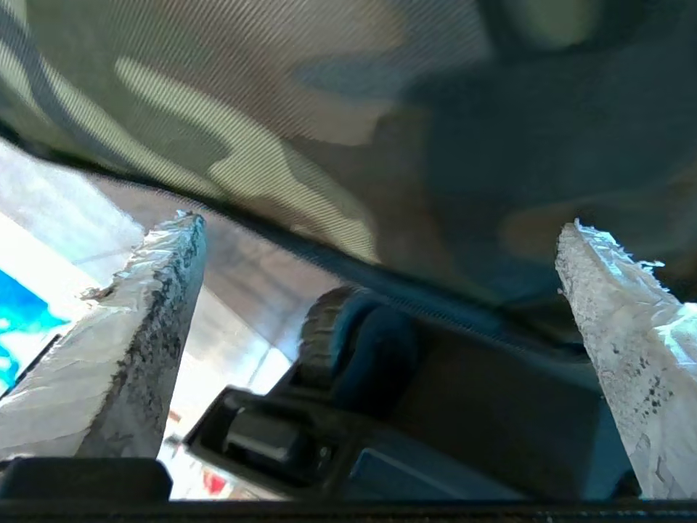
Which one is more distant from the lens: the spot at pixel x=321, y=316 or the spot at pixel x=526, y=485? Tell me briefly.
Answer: Probably the spot at pixel x=321, y=316.
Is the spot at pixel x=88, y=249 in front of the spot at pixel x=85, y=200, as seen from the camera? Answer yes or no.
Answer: No.
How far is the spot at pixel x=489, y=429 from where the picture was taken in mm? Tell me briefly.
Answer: 430 mm.
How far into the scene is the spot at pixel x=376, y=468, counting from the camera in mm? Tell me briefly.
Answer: Around 369 mm.
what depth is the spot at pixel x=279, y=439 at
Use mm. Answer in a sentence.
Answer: I'd estimate 419 mm.
